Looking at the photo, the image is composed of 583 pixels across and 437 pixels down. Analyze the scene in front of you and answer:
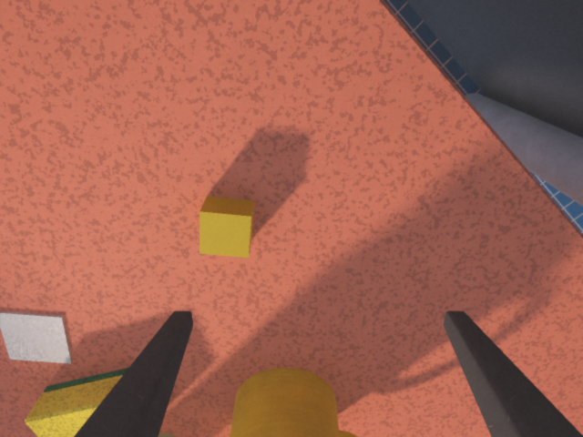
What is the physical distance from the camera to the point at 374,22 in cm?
21.2

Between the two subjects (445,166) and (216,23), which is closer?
(216,23)

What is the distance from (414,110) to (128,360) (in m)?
0.29

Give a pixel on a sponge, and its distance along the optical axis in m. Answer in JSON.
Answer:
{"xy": [70, 404], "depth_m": 0.310}

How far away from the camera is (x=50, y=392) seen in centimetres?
32.9

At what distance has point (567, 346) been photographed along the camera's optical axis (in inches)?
12.59

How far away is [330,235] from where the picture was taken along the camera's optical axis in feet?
0.89

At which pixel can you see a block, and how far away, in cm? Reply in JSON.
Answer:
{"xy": [226, 227], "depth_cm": 24.3}

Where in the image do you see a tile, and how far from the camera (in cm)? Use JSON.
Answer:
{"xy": [35, 337], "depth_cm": 31.1}

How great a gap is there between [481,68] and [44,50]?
896mm

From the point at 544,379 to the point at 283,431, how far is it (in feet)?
0.74

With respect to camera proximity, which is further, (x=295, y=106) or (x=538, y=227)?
(x=538, y=227)

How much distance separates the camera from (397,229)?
27.0 centimetres

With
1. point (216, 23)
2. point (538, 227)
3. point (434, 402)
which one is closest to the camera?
point (216, 23)

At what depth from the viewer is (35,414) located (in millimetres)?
311

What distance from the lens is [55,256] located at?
0.917 feet

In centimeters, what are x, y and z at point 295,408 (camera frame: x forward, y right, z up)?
(29.7, 0.3, -14.2)

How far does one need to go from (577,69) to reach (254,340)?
53.7 centimetres

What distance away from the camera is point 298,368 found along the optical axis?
1.084 ft

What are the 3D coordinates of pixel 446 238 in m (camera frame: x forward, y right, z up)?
(0.273, 0.107, -0.013)
